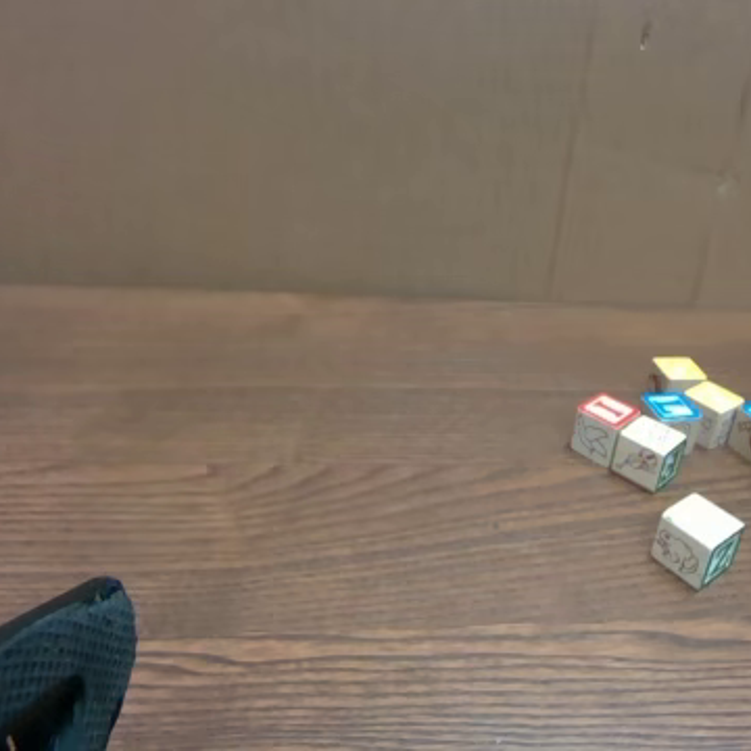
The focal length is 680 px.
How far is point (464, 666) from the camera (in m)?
0.287
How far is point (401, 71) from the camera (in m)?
0.535
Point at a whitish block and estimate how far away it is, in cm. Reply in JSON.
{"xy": [697, 539], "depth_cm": 32.7}
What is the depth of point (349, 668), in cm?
28.0
